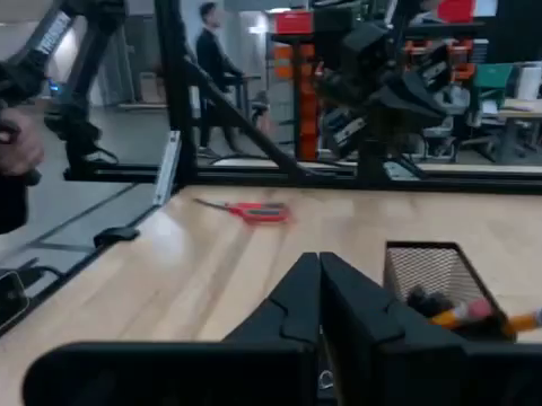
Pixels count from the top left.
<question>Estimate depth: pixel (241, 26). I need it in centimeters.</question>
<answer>approximately 371.1 centimeters</answer>
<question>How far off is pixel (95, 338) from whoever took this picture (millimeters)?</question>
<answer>approximately 341 millimeters</answer>
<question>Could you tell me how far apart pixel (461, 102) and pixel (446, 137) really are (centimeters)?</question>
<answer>approximately 19.6 centimeters</answer>
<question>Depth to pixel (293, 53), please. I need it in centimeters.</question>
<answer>approximately 235.8 centimeters</answer>
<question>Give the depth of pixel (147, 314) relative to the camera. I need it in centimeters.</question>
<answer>approximately 37.1 centimeters</answer>
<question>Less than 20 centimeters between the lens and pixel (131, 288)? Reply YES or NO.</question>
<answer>NO</answer>
